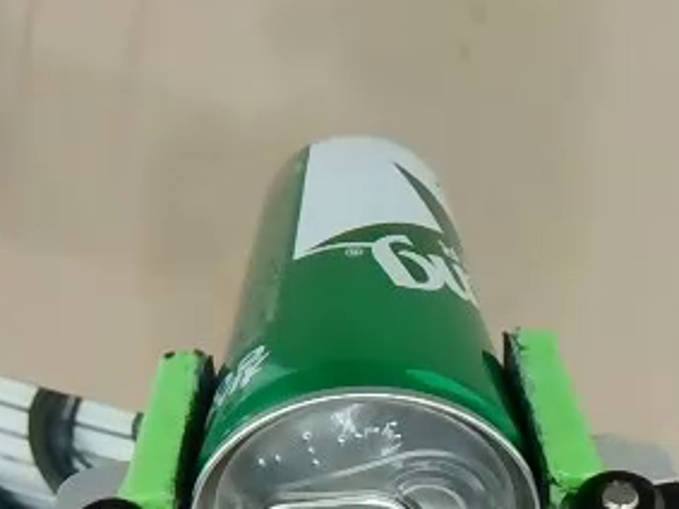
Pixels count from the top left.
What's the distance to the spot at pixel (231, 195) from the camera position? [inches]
18.6 in.
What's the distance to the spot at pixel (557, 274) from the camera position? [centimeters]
Looks like 48.5 cm.
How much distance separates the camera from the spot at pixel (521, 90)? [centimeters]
Roughly 44.3 cm.
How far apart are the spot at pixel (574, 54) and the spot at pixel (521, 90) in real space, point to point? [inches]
About 1.3 in apart.
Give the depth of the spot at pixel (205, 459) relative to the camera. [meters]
The camera is 0.121 m from the spot at pixel (205, 459).
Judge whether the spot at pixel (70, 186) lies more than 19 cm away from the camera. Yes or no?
Yes
